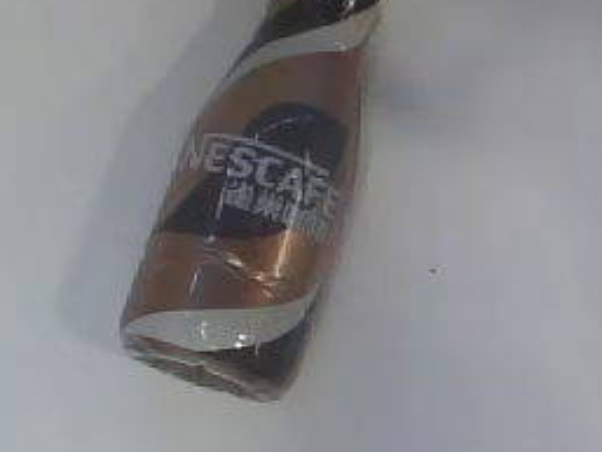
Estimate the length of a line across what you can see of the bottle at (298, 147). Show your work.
Actual span ≈ 5.2 cm
Edge pixels: (203, 114), (358, 168)
Span in pixels = √((358 - 203)² + (168 - 114)²) = 164 px
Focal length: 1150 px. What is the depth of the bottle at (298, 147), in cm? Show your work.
Depth = focal length · actual span / span in pixels = 1150 · 5.2 / 164 = 36.5 cm
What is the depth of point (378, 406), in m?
0.40
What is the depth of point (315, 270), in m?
0.35
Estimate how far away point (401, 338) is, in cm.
40.1
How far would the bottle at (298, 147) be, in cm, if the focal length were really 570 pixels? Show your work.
Depth = focal length · actual span / span in pixels = 570 · 5.2 / 164 = 18.1 cm
